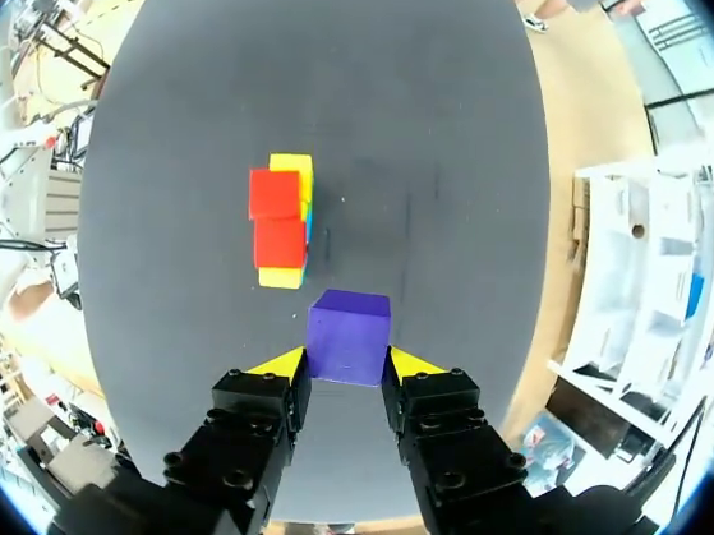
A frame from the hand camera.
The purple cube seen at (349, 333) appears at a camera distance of 4 in.
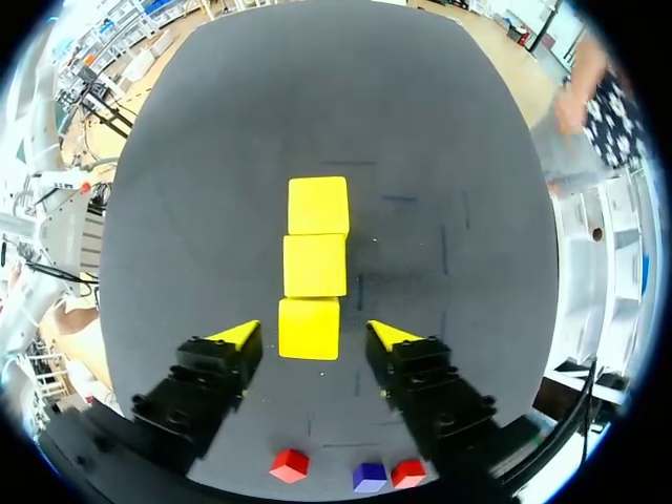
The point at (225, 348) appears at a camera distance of 3 in.
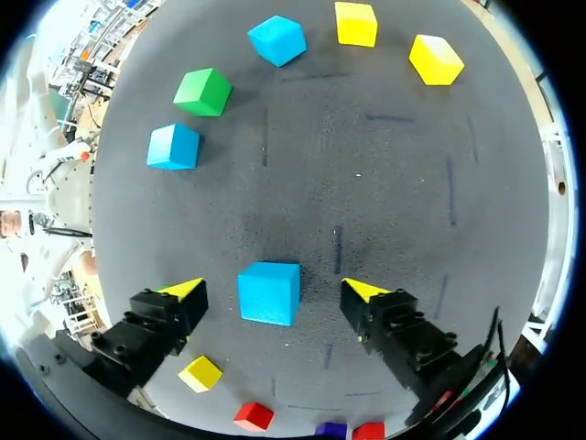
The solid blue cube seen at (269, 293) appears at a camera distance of 4 in.
